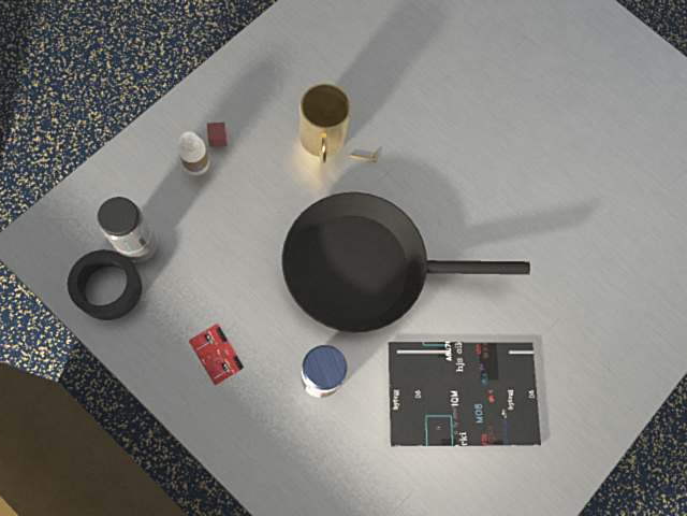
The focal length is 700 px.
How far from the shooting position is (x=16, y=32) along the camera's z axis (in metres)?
2.255

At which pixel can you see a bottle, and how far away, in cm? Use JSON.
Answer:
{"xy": [193, 154], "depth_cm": 115.4}

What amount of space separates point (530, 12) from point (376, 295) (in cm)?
65.2

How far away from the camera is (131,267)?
44.05 inches

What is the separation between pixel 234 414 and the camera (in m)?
1.113

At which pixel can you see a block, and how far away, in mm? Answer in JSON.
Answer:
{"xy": [216, 134], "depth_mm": 1216}

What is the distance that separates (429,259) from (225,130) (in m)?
0.425

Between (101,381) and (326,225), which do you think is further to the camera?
(101,381)

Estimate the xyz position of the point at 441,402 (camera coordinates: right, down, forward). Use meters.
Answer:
(0.158, 0.233, 1.132)

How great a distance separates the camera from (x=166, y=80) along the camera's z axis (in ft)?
7.371

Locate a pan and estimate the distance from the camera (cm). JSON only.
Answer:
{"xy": [364, 262], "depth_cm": 119.5}

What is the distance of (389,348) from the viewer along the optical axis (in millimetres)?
1150

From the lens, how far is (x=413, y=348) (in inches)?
45.40

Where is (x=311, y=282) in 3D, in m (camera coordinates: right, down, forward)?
(-0.053, 0.040, 1.178)

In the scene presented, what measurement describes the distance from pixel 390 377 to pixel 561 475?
1.035 ft

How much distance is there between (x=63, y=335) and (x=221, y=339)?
1043 mm

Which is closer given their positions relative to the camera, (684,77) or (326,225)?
(326,225)

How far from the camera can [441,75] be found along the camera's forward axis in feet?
4.308

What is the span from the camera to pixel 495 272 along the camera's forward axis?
1.148 metres

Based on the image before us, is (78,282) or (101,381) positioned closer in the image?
(78,282)
